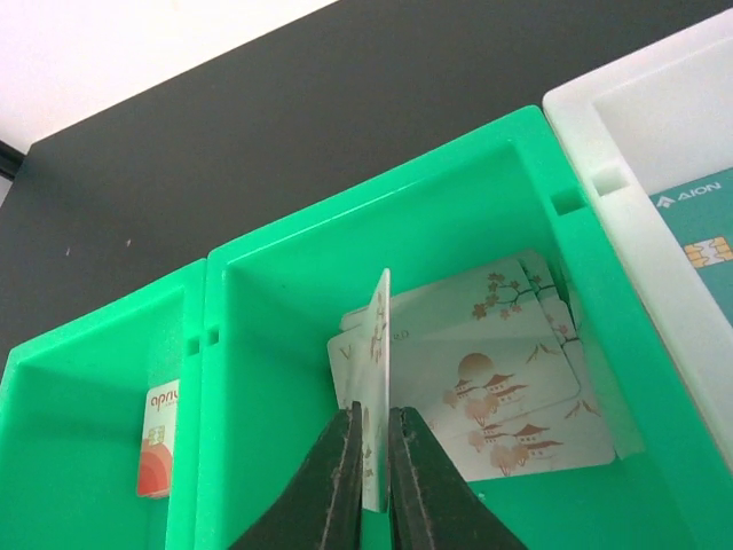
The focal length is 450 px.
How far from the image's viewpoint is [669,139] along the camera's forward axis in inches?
5.12

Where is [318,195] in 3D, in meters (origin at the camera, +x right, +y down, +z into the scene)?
(-0.025, -0.048, 0.266)

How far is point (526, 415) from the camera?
14.5cm

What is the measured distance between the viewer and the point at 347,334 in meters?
0.188

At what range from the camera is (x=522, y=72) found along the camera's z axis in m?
0.233

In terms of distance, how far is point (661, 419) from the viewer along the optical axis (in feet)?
0.269

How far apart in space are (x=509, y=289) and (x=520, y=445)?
0.054 meters

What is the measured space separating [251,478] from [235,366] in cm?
3.3

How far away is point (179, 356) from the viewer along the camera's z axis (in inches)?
8.40

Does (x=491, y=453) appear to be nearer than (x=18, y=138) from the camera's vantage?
Yes

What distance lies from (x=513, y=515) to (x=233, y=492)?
0.292ft

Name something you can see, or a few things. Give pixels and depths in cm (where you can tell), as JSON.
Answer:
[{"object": "teal card", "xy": [698, 229], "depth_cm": 14.1}, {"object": "white card", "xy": [380, 332]}, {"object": "red-marked card", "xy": [159, 440], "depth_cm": 22.4}, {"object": "green tray", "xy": [384, 209], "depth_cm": 14.0}, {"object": "white tray", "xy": [606, 138], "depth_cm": 10.9}]

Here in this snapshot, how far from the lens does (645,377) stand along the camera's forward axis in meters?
0.086

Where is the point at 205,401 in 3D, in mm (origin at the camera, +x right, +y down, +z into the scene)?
(-47, 37, 134)

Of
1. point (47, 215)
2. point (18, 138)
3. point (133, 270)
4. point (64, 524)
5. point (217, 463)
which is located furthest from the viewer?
point (18, 138)

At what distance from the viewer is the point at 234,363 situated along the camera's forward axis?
5.49 inches

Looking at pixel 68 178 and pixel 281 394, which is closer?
pixel 281 394

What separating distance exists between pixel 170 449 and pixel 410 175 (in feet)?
0.590
